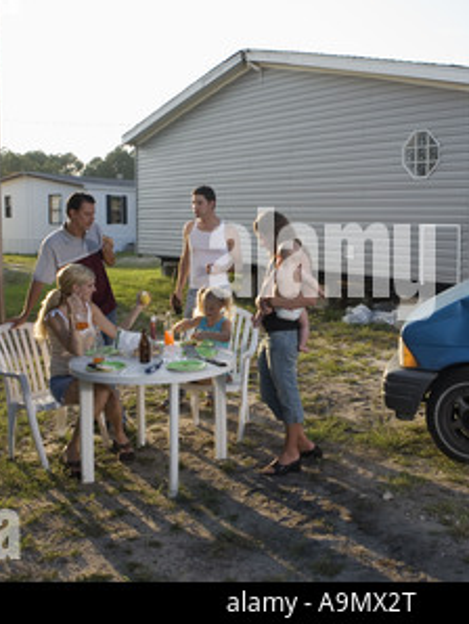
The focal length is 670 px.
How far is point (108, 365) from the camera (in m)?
4.426
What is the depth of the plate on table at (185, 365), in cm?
448.8
